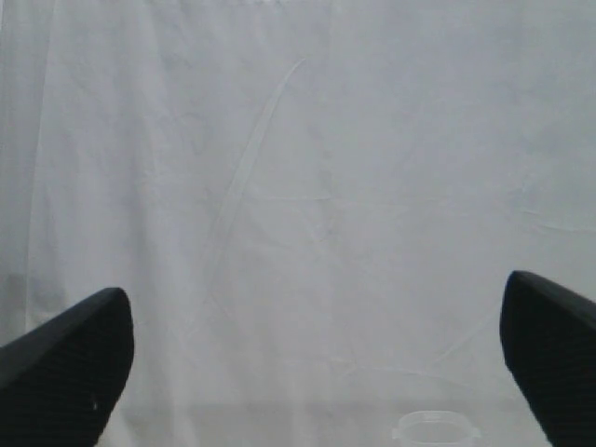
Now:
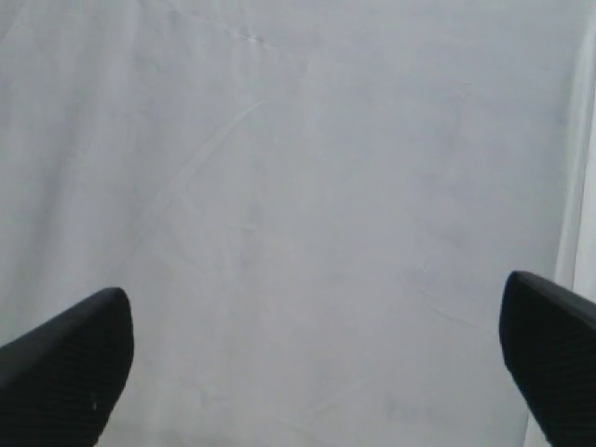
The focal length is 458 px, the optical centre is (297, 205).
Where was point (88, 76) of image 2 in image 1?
[128, 95]
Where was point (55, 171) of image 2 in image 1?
[132, 195]
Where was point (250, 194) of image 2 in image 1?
[314, 162]
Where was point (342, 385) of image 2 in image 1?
[461, 325]
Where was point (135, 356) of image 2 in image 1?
[256, 342]
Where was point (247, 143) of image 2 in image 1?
[295, 112]
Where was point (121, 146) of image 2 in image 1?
[180, 153]
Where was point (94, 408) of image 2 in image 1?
on the gripper
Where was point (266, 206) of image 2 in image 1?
[333, 169]
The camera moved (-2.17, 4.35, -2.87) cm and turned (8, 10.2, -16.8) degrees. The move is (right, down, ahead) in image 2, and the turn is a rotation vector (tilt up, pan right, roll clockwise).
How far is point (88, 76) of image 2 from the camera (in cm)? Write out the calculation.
Match in image 1: (128, 95)
Lens distortion: small
Corrected for the turn = (128, 95) rotated by (-8, -10.2, 16.8) degrees = (69, 96)
Shift in y = 96 − 76 = 20 px
Pixels from centre = 96 − 205 = -109 px
Depth = (focal length × move down − pixels from centre × move ahead) ÷ shift = (458 × 4.35 − (-109) × (-2.87)) ÷ 20 = (1992.3 − 312.83) ÷ 20 = 1679.47 ÷ 20 = 84.0 cm
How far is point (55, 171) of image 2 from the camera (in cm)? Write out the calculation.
Match in image 1: (132, 195)
Lens distortion: small
Corrected for the turn = (132, 195) rotated by (-8, -10.2, 16.8) degrees = (35, 196)
Shift in y = 196 − 171 = 25 px
Pixels from centre = 196 − 205 = -9 px
Depth = (focal length × move down − pixels from centre × move ahead) ÷ shift = (458 × 4.35 − (-9) × (-2.87)) ÷ 25 = (1992.3 − 25.83) ÷ 25 = 1966.47 ÷ 25 = 78.7 cm
